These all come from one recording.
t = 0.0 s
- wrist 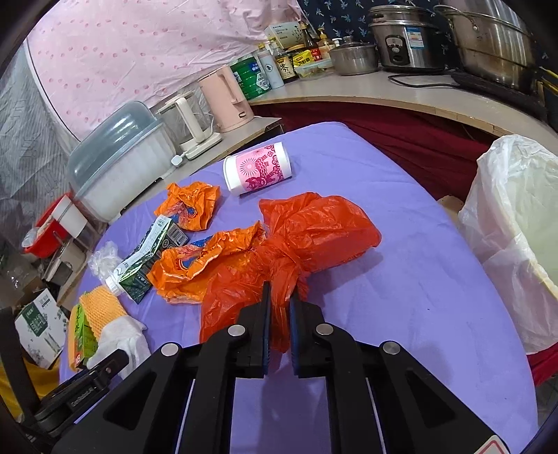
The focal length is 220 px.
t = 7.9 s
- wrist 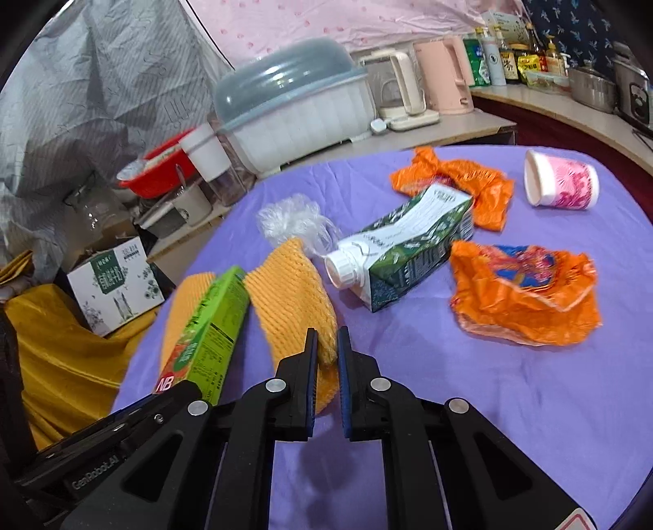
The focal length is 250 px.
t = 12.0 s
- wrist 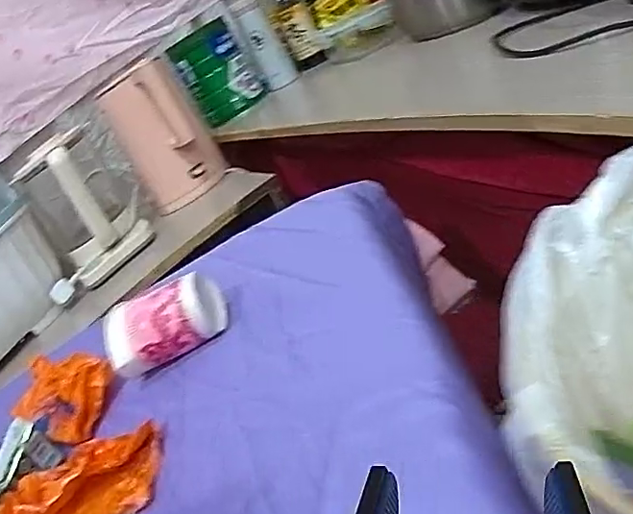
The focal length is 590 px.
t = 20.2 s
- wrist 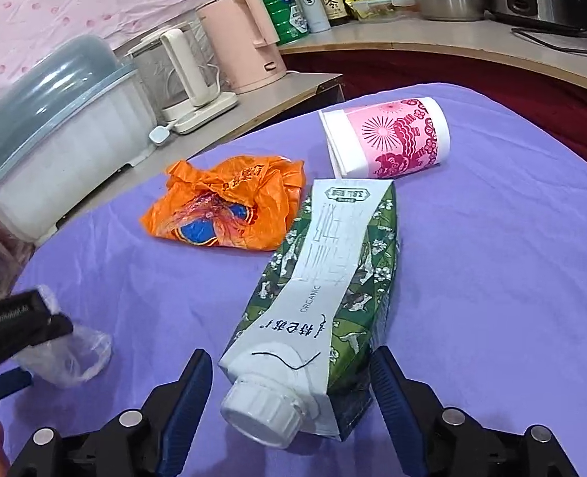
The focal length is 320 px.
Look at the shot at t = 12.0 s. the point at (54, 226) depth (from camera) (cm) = 86.4
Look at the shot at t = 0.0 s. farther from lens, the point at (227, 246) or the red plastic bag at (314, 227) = point at (227, 246)
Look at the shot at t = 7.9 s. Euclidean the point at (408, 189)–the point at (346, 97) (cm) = 38.2
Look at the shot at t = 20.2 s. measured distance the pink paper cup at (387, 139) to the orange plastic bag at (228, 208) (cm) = 12.3
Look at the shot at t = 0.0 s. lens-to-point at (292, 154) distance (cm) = 34.5
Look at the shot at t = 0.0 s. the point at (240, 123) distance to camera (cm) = 70.8
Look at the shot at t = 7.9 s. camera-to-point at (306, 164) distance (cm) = 57.3
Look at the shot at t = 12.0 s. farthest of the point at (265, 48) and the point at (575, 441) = point at (265, 48)
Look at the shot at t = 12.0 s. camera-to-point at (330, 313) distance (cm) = 40.7
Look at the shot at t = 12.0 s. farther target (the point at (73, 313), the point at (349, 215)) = point at (73, 313)
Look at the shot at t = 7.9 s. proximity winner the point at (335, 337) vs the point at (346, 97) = point at (335, 337)
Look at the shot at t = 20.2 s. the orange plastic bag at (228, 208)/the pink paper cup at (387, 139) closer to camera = pink paper cup
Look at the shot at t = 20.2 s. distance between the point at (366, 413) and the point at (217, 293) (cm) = 11.6
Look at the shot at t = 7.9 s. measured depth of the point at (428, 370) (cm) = 14.4
